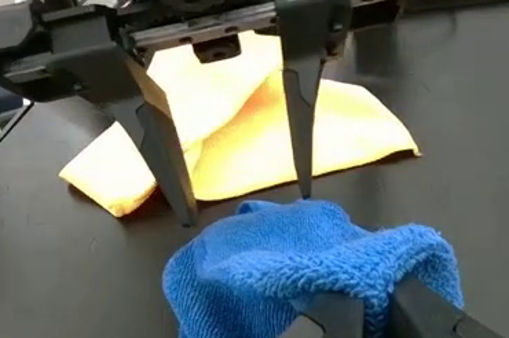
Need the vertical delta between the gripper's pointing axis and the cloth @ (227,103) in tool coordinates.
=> Up 0.5 centimetres.
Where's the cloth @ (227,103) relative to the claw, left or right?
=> Left.
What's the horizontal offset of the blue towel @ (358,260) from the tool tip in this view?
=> Left 0.3 centimetres.
